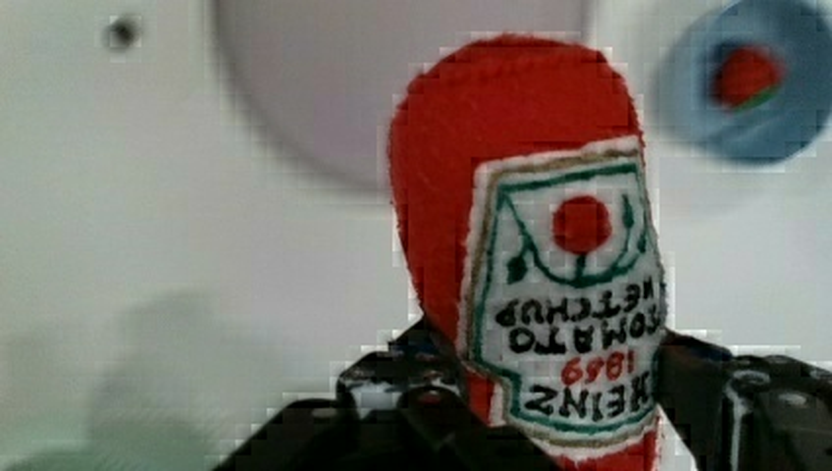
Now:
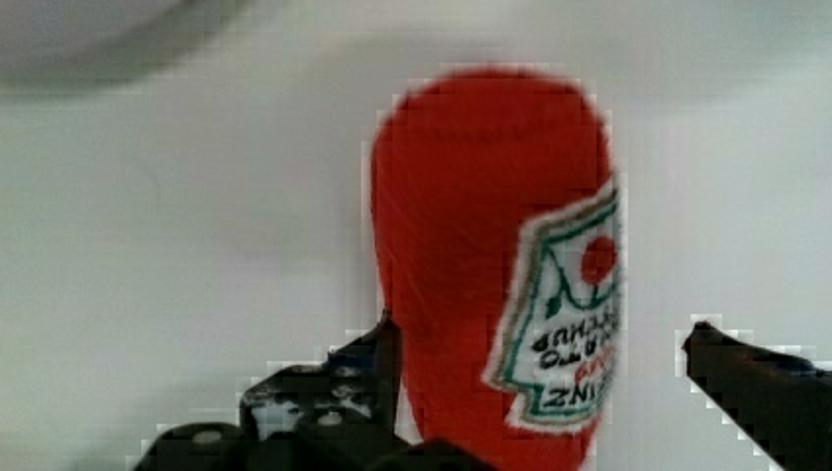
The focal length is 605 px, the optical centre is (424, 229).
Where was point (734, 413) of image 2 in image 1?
on the gripper
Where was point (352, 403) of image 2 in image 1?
on the gripper
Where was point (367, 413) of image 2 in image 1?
on the gripper
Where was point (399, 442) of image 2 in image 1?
on the gripper
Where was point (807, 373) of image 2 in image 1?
on the gripper
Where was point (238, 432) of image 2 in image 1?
on the gripper
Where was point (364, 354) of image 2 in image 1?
on the gripper
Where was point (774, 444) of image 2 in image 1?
on the gripper
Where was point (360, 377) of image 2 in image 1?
on the gripper
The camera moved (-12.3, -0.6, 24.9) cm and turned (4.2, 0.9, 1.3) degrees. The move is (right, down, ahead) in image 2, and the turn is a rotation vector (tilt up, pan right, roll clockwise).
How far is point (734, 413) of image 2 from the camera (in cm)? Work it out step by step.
Same point in image 1: it moves with the camera, so can't triangulate
Depth by eye ~ 14.7 cm
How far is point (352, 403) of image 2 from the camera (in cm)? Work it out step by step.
Same point in image 1: it moves with the camera, so can't triangulate
Depth by eye ~ 11.0 cm
